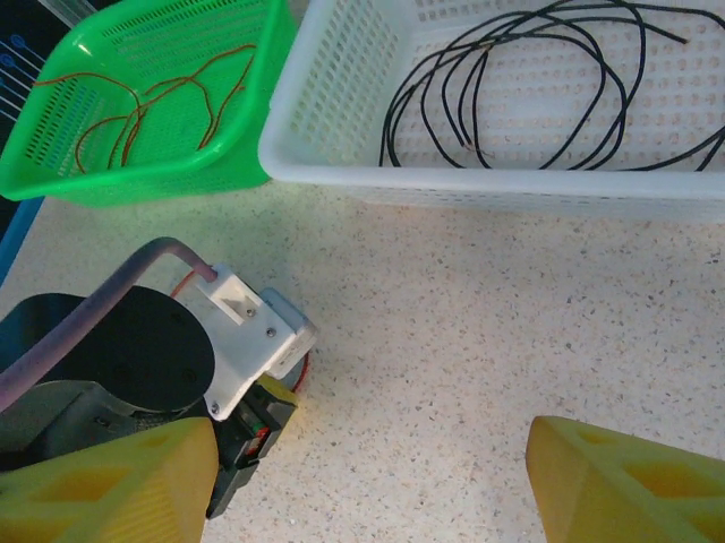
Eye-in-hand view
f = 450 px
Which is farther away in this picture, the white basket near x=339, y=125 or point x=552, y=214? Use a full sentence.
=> Comparing the white basket near x=339, y=125 with point x=552, y=214, the object at greater depth is the white basket near x=339, y=125.
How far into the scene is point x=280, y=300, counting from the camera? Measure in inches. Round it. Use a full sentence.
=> Point x=280, y=300 lies at roughly 10 inches from the camera.
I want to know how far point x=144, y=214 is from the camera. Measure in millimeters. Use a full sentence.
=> From the viewpoint of this photo, point x=144, y=214 is 529 millimeters away.
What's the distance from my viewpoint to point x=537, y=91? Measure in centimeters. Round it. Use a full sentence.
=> Seen from the camera, point x=537, y=91 lies at a depth of 36 centimeters.
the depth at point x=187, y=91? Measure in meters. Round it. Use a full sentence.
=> The camera is separated from point x=187, y=91 by 0.58 meters.
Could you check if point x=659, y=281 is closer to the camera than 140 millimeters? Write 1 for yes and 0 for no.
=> 0
